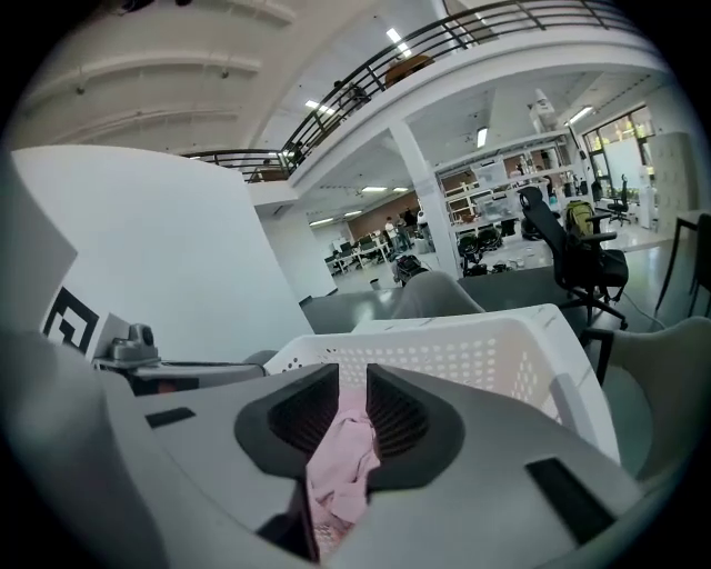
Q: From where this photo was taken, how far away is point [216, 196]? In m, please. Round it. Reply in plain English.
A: 1.0 metres.
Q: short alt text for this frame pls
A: Gripper view in an open office
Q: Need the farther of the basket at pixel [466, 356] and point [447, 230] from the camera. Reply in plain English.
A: The more distant is point [447, 230].
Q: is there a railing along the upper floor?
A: Yes, a dark railing runs along the upper level.
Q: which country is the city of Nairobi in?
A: Nairobi is in Kenya.
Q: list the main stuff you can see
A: A gripper, pink cloth, a white perforated basket, office chairs, shelves, a white panel and a railed upper level are in view.
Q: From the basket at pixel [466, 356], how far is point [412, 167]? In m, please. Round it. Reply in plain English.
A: 2.5 metres
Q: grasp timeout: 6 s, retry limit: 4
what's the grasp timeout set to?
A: The grasp timeout is 6 s.
